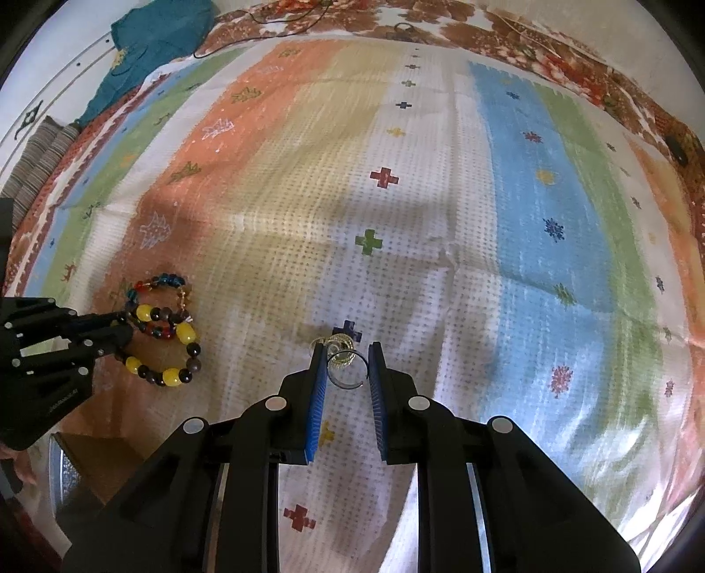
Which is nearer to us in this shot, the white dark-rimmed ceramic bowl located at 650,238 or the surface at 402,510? I can't answer that: there isn't a white dark-rimmed ceramic bowl in the photo.
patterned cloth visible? Yes.
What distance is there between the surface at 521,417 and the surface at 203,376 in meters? Around 0.195m.
